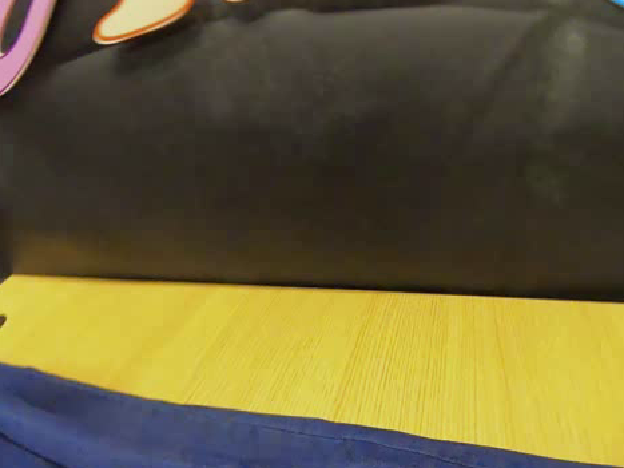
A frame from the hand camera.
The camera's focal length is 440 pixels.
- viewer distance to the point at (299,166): 42.4 centimeters
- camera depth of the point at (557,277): 40.6 centimeters
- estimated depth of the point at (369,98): 38.4 centimeters
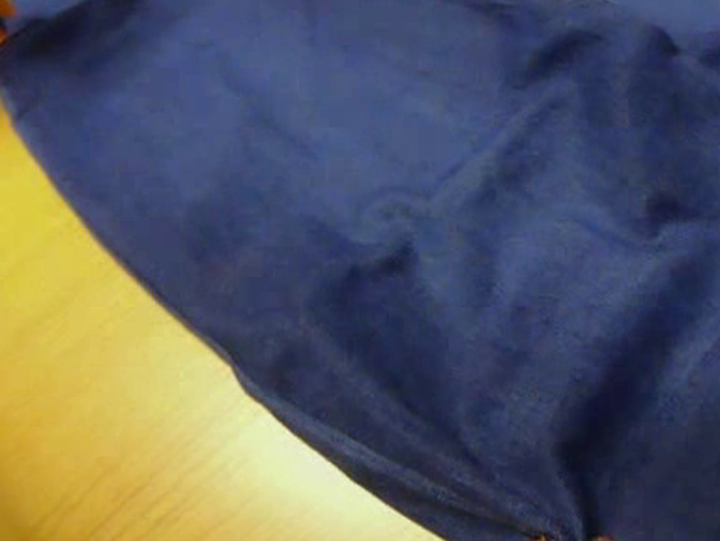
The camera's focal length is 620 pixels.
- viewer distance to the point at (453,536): 14.3 centimeters
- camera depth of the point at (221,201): 22.8 centimeters
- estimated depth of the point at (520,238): 18.3 centimeters
